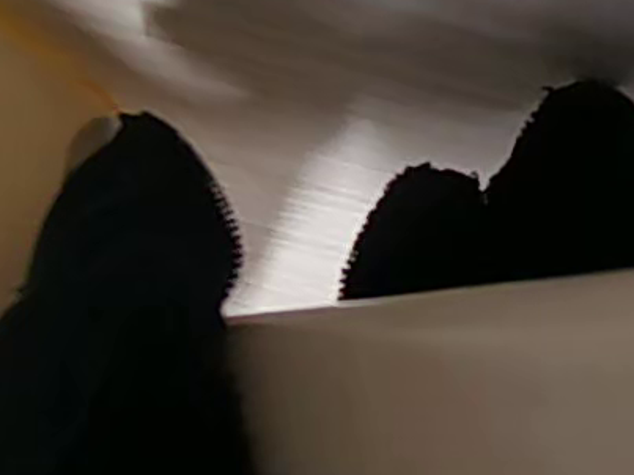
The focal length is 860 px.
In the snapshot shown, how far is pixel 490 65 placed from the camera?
0.11 meters

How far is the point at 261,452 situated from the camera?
78mm

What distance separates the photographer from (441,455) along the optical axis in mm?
62

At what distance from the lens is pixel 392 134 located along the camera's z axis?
133 mm

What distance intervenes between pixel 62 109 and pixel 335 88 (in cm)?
3.7

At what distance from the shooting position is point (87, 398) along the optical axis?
7.1 cm

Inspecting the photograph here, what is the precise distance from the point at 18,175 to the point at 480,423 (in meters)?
0.08

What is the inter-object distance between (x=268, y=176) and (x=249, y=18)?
4.2 cm

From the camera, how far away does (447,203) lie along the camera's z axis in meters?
0.10

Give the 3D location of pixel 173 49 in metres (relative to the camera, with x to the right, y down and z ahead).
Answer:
(-0.019, -0.027, 0.131)

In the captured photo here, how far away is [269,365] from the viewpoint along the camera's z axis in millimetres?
79

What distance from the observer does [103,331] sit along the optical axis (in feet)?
0.25

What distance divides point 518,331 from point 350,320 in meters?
0.02

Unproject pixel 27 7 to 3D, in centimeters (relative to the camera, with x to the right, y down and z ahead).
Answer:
(-3.8, -3.1, 12.8)

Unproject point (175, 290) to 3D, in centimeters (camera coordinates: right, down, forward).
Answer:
(-1.2, 0.5, 8.0)

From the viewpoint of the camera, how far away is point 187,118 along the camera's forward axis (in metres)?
0.15
